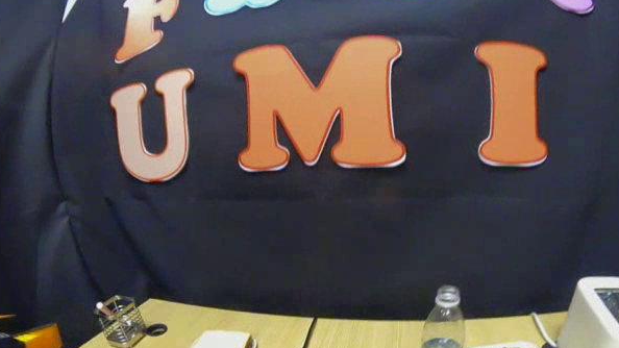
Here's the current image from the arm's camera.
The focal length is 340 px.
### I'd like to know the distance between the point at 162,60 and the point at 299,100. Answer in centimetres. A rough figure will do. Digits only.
44

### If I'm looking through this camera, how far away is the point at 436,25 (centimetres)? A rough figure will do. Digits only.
66

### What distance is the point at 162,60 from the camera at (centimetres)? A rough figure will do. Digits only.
85

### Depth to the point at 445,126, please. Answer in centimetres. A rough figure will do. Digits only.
67

